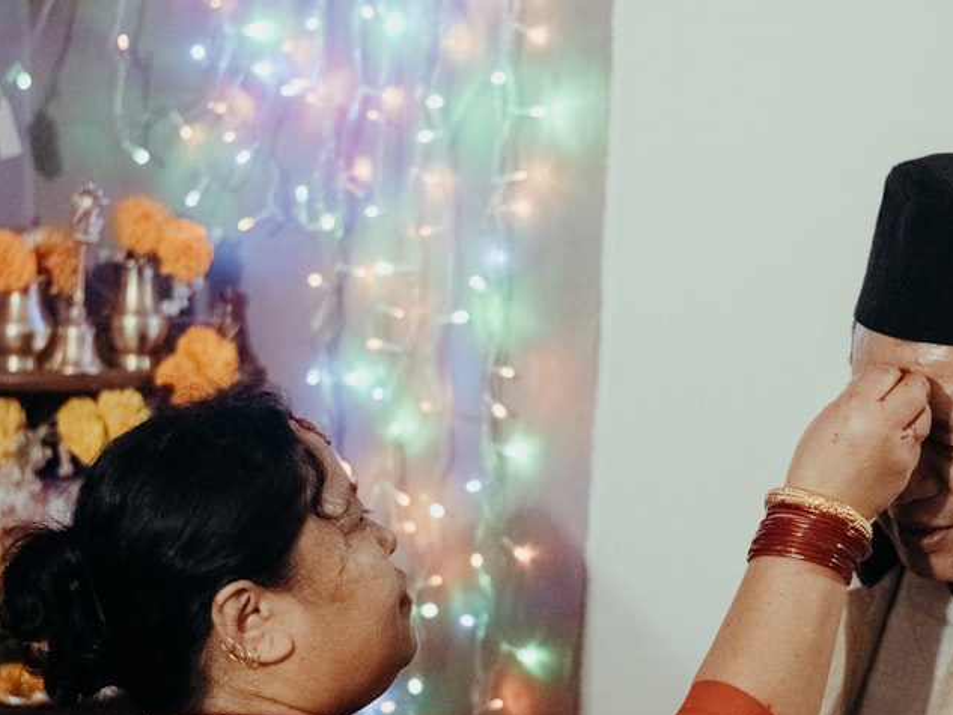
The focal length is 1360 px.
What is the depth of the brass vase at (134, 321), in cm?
299.6
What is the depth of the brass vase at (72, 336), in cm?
294.3
